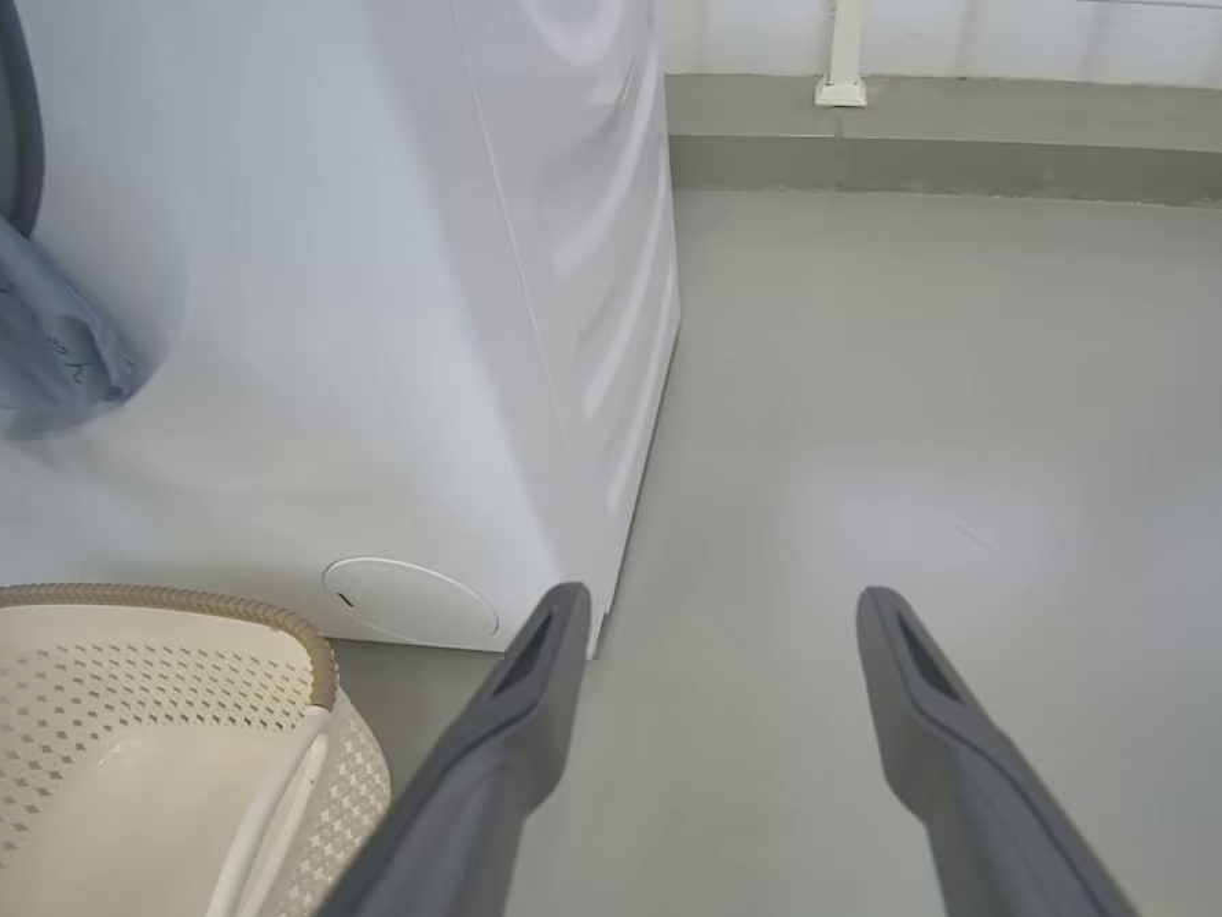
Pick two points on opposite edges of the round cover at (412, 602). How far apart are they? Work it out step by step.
Physical size ≈ 10.3 cm
Edges: (325, 574), (495, 630)
Size in the image = √((495 − 325)² + (630 − 574)²) = 179 px
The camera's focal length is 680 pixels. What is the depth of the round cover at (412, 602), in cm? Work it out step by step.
Distance from the camera = focal length × physical size / size in the image = 680 × 10.3 / 179 = 39.1 cm
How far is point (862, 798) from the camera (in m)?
0.39
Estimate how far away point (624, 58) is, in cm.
40.5
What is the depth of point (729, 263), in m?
0.79
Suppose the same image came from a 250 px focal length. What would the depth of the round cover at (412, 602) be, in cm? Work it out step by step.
Distance from the camera = focal length × physical size / size in the image = 250 × 10.3 / 179 = 14.4 cm
